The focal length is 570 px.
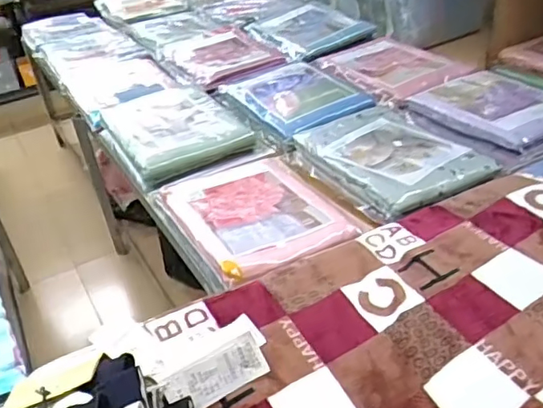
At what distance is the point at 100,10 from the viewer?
8.554 feet

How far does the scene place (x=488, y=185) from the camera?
86.6cm

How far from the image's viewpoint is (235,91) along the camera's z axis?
5.467 feet

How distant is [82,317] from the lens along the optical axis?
1801mm

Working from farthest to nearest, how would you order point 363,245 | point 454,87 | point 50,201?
point 50,201
point 454,87
point 363,245

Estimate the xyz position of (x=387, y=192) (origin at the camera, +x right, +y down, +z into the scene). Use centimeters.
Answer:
(22.7, -2.3, 111.7)

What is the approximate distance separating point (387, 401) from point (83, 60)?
1819 mm

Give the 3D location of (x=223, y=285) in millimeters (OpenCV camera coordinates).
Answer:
(-80, 135, 938)

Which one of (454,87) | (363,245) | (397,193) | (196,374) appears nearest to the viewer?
(196,374)

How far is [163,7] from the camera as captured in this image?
8.644ft

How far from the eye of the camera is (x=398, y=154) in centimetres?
123.5

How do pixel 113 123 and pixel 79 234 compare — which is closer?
pixel 113 123

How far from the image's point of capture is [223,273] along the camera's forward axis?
3.101ft

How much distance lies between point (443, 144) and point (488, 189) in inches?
17.34

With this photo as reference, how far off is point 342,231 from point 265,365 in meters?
0.434

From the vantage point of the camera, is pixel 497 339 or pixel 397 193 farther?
pixel 397 193

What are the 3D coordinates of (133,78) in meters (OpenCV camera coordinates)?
(-0.452, -0.411, 1.865)

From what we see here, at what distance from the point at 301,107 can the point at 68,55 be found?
1095mm

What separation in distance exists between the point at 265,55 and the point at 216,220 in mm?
881

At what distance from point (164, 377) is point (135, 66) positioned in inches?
60.88

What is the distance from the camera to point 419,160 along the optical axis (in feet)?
3.952

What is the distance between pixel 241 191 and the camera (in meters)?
1.166

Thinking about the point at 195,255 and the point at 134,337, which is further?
the point at 195,255
